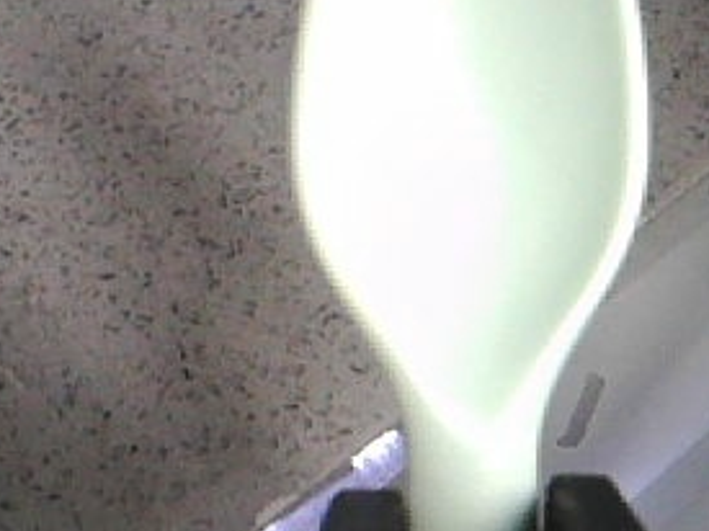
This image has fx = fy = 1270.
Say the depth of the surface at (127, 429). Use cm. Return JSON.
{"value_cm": 27.3}

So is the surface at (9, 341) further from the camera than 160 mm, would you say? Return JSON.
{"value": true}

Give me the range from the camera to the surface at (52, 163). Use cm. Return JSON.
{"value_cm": 30.2}

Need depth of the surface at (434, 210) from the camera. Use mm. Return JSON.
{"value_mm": 129}

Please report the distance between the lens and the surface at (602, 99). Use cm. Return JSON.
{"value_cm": 12.4}

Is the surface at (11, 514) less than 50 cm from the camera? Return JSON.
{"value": true}

